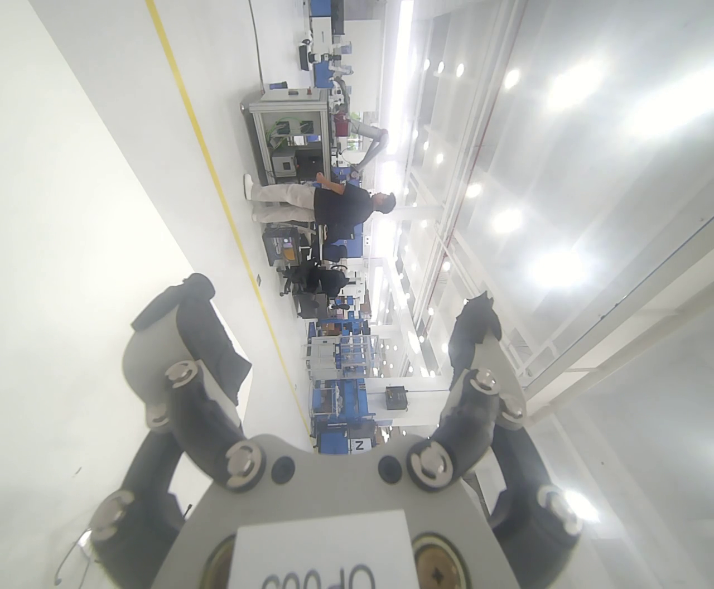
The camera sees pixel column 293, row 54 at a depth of 4.83 m.
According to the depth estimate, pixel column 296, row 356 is 4.86 m from the camera.
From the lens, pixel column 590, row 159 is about 2.88 m away.
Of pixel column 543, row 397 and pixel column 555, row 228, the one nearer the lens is pixel column 555, row 228.
